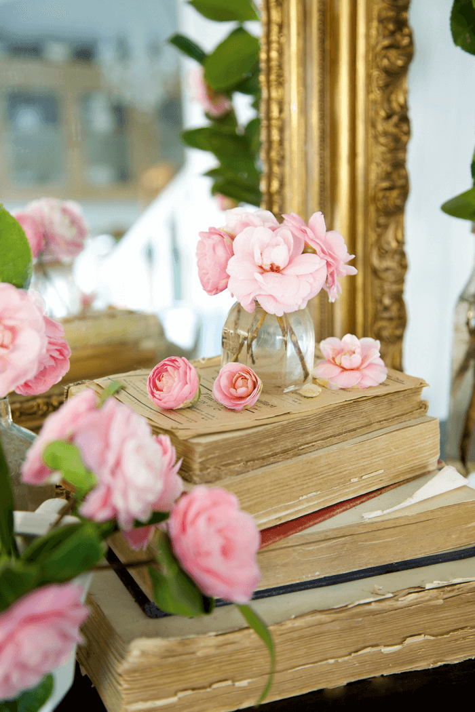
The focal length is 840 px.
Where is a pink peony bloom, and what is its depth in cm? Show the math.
Pixel: (127, 466)
Endpoints: (104, 403), (145, 521)
Size in pixels = sqrt((145 - 104)**2 + (521 - 403)**2) = 125 px
Actual size ~ 6.4 cm
Distance = focal length * actual size / size in pixels = 840 * 6.4 / 125 = 43.0 cm
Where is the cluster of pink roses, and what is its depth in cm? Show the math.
Pixel: (272, 260)
Endpoints: (197, 256), (355, 268)
Size in pixels = sqrt((355 - 197)**2 + (268 - 256)**2) = 158 px
Actual size ~ 11.2 cm
Distance = focal length * actual size / size in pixels = 840 * 11.2 / 158 = 59.5 cm
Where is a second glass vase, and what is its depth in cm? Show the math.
Pixel: (271, 346)
Endpoints: (225, 323), (313, 367)
Size in pixels = sqrt((313 - 225)**2 + (367 - 323)**2) = 98 px
Actual size ~ 7.6 cm
Distance = focal length * actual size / size in pixels = 840 * 7.6 / 98 = 65.1 cm
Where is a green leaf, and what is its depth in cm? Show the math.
Pixel: (265, 640)
Endpoints: (248, 606), (267, 695)
Size in pixels = sqrt((267 - 248)**2 + (695 - 606)**2) = 91 px
Actual size ~ 5.2 cm
Distance = focal length * actual size / size in pixels = 840 * 5.2 / 91 = 48.0 cm
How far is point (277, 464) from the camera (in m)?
0.58
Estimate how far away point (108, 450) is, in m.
0.44
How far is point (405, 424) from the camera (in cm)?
66.1
